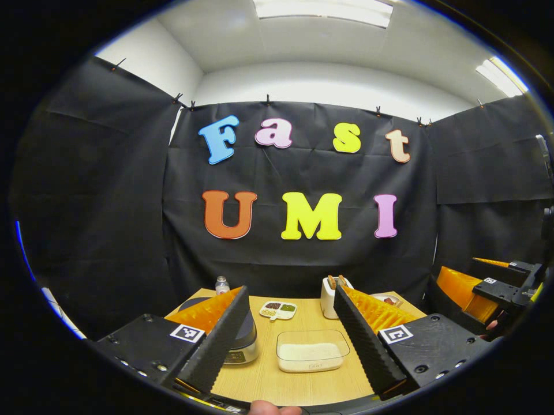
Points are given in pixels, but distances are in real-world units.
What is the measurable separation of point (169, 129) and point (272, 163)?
729 mm

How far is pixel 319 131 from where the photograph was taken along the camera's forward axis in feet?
3.379

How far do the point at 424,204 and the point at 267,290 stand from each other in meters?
1.116

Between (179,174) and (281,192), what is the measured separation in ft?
2.073

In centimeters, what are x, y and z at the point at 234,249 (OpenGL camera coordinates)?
(-23.9, -25.7, -96.7)

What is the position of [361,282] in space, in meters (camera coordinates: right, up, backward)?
(0.476, -0.500, -0.902)

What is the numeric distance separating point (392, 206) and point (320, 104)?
0.888 meters

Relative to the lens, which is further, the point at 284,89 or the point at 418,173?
the point at 284,89

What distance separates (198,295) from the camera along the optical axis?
0.785 meters

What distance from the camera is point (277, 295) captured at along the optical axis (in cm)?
92.7

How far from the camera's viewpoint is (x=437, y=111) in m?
1.024

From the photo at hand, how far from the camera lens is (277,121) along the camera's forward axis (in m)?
1.040

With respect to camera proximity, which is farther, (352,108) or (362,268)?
(352,108)

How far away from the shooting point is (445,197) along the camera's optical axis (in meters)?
0.812

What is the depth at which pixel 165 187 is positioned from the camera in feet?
3.175

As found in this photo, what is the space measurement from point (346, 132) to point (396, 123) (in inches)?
17.95

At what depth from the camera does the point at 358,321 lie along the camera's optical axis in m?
0.079

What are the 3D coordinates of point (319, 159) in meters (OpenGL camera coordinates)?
(0.245, 0.321, -1.020)

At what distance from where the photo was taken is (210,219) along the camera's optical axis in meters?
0.985

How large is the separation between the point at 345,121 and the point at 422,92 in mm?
1238
